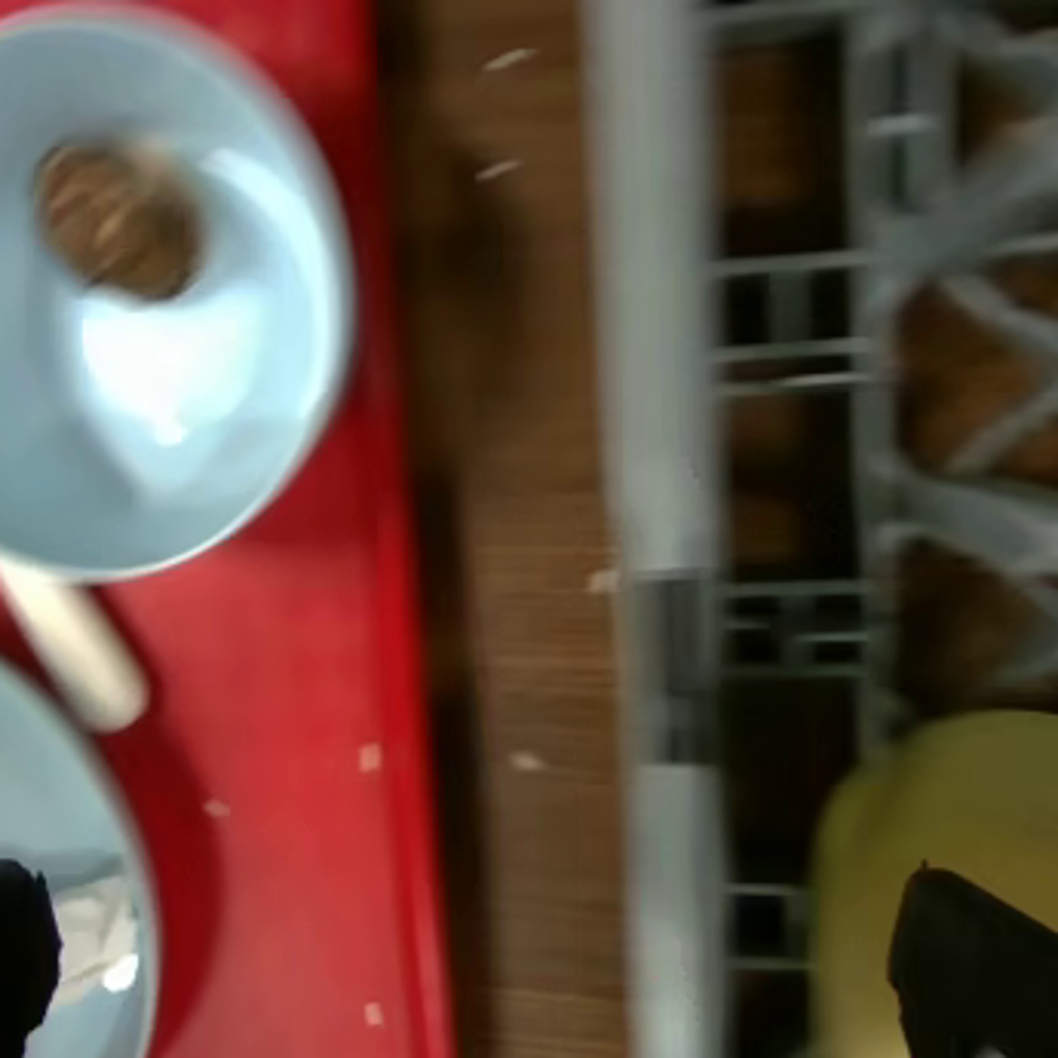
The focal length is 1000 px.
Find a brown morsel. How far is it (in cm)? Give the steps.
Location: (115, 216)
Edges: (41, 222), (194, 222)
Apparent size = 194 − 41 = 153 px
Physical size ≈ 3.5 cm
Depth = focal length × physical size ÷ apparent size = 1000 × 3.5 ÷ 153 = 22.9 cm
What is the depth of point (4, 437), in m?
0.248
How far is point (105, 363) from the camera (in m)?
0.259
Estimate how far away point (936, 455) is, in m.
0.221
